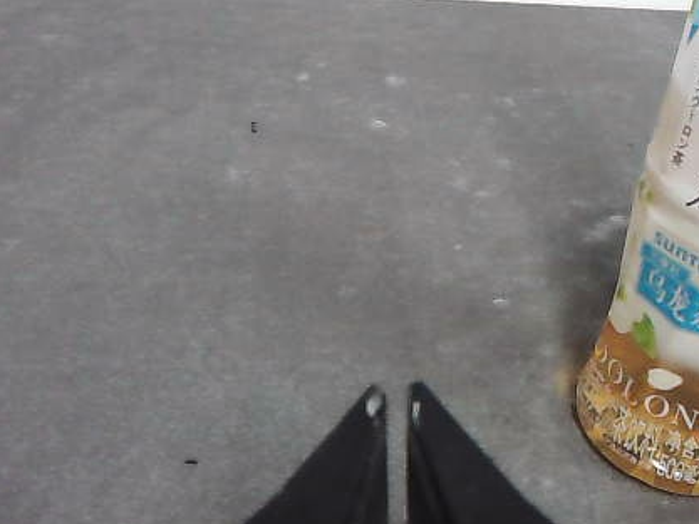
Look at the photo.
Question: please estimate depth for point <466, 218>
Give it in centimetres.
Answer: Around 38.8 centimetres.

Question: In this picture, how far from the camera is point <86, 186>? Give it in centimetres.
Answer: Around 39.4 centimetres.

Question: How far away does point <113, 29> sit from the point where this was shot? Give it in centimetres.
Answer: Around 57.9 centimetres.

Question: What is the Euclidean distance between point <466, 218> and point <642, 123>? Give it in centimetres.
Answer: Around 18.5 centimetres.

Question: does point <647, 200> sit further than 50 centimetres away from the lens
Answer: No.

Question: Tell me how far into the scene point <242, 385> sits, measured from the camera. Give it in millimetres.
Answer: Around 287 millimetres.

